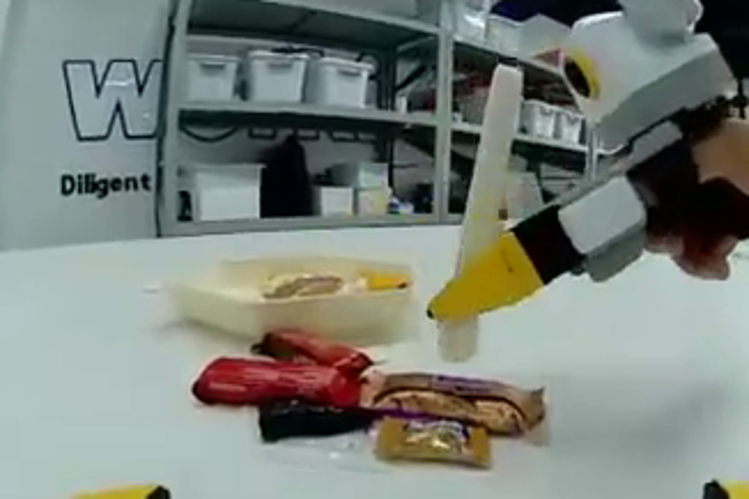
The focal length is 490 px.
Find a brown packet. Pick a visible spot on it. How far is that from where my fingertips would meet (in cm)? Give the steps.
Where the fingertips would meet: pixel (424, 465), depth ≈ 12.4 cm
Brown packet: pixel (483, 403), depth ≈ 21.2 cm
Forward = object depth - fingertip depth = 21.2 - 12.4 = 8.8 cm
Right of the fingertips ≈ 2.5 cm
Down from the fingertips ≈ 0.5 cm
Total distance = √(forward² + right² + down²) = √(8.8² + 2.5² + 0.5²) = 9.2 cm
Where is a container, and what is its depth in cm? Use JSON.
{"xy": [274, 72], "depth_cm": 209.7}
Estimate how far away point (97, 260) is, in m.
0.66
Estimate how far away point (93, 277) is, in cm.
52.0
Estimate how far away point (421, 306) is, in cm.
44.1
